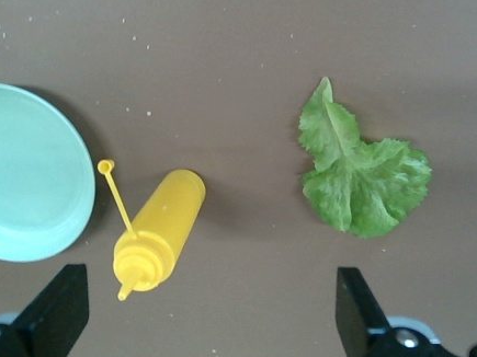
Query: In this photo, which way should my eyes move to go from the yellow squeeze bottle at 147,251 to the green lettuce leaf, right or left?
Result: Right
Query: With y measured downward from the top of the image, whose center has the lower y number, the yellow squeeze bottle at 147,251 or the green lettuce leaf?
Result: The green lettuce leaf
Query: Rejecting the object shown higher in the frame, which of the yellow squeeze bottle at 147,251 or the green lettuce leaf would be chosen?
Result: The yellow squeeze bottle
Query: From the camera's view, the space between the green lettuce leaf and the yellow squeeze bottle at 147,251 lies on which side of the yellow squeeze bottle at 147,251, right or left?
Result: Right
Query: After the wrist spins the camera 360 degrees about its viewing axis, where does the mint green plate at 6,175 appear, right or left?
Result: Left
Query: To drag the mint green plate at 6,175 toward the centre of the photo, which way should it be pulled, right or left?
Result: Right
